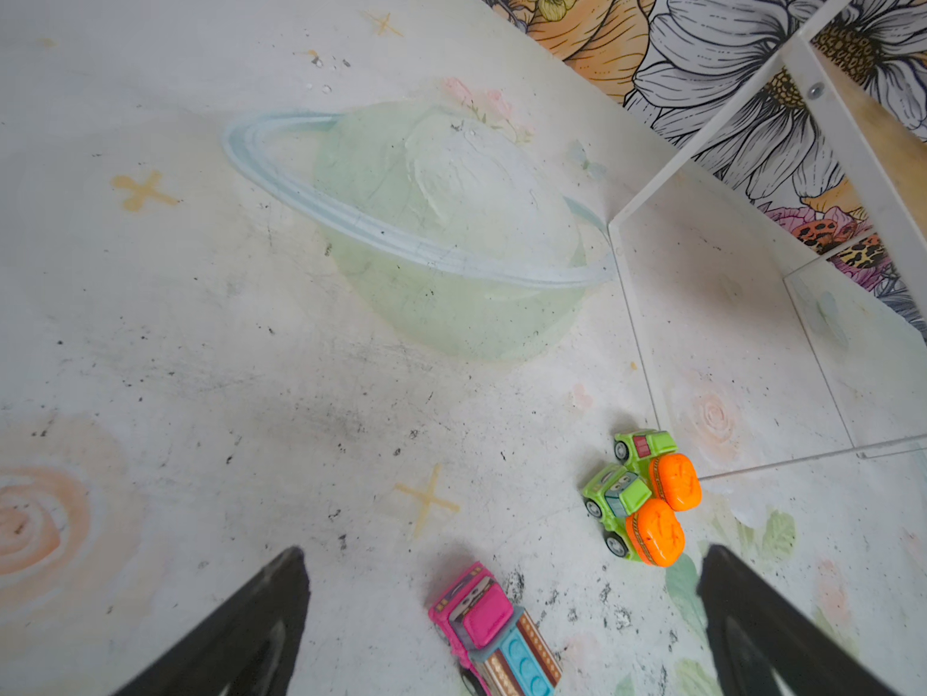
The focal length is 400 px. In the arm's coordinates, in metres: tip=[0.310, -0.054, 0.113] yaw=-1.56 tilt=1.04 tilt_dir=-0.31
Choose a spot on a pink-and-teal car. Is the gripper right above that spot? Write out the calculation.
Pink-and-teal car: pixel (493, 637)
Going straight down, the gripper lands at: (393, 576)
Error right in the image ≈ 0.034 m
Error up in the image ≈ -0.020 m
Image right, in the arm's axes = (cos(yaw), sin(yaw)) = (cos(-1.56), sin(-1.56)) = (0.011, -1.000)
Image up, in the arm's axes = (-sin(yaw), cos(yaw)) = (1.000, 0.011)
Move = error right * image right + error up * image up = 0.034 * (0.011, -1.000) + (-0.020) * (1.000, 0.011) = (-0.020, -0.034) m
New position = tip + move = (0.310, -0.054) + (-0.020, -0.034) = (0.290, -0.088) m
Length of the move = sqrt((-0.020)^2 + (-0.034)^2) = 0.039 m
Lined up (within 0.02 m)? 0.039 >= 0.02, so no
